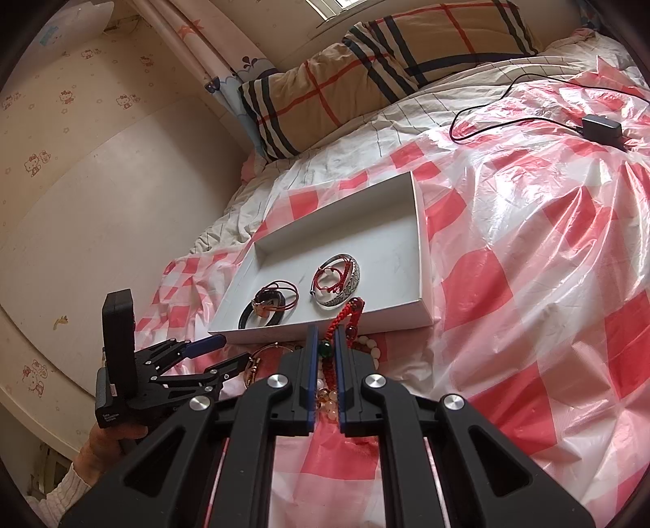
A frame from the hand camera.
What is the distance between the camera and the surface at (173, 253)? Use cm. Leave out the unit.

82.8

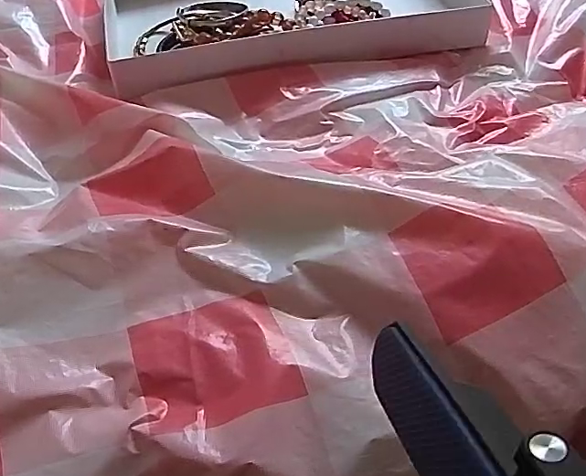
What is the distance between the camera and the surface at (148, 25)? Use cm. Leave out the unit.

43.3

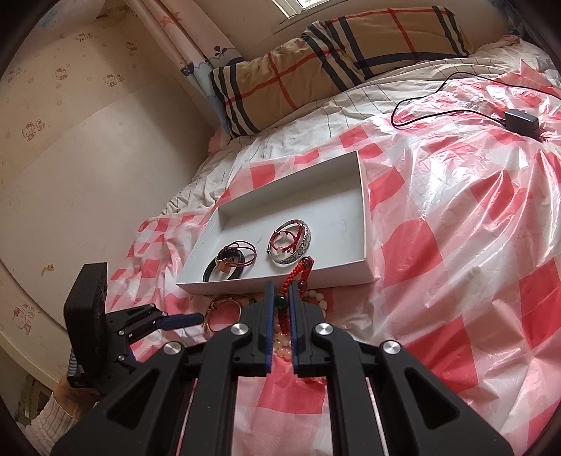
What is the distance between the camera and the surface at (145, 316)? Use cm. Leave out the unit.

21.7

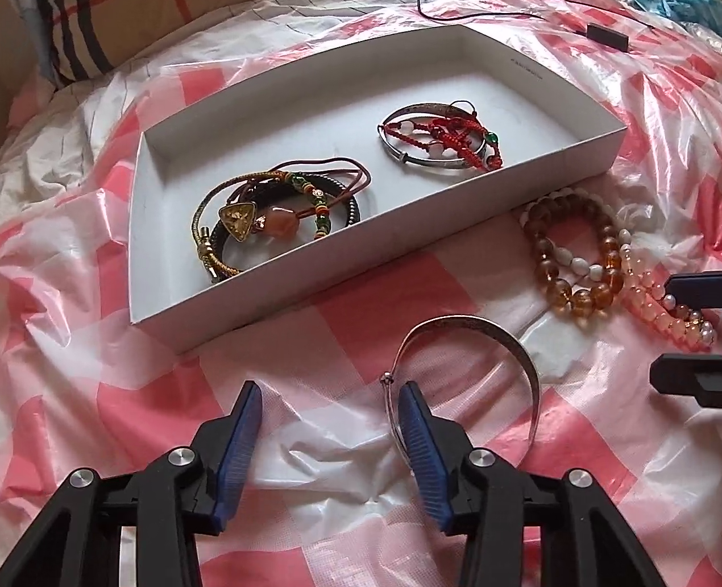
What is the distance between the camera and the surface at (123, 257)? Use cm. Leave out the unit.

18.1

